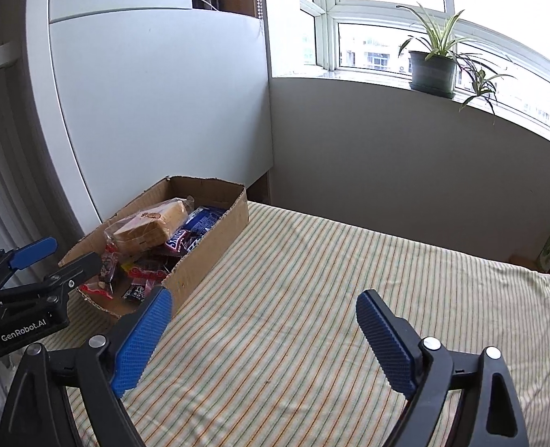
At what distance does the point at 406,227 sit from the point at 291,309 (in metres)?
0.658

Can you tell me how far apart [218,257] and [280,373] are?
0.176 metres

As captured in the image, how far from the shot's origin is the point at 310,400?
0.591 ft

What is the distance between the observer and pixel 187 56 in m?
0.404

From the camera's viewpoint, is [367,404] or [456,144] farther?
[456,144]

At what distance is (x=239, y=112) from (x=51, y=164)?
0.494 meters

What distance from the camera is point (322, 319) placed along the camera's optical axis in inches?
10.00

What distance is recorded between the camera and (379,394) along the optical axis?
0.581 feet

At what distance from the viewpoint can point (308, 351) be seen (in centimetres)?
22.4

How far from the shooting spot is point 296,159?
822mm

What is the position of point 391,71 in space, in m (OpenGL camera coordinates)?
(0.659, 0.840, -1.097)

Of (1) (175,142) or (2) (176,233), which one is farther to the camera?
(1) (175,142)

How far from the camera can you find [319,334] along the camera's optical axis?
0.239 meters

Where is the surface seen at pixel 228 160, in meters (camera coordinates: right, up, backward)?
(-0.121, 0.167, -0.636)

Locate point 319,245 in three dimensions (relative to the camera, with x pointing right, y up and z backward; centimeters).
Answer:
(6.2, -3.0, -34.6)

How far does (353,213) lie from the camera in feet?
2.728

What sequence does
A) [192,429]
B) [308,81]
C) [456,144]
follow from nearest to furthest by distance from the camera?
[192,429] → [456,144] → [308,81]

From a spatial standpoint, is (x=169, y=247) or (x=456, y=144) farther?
(x=456, y=144)

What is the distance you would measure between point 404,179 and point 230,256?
59.7cm

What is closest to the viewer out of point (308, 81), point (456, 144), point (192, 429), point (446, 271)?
point (192, 429)

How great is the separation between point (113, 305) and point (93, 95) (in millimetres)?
305

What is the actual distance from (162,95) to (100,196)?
216 millimetres

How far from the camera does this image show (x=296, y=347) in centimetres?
22.8
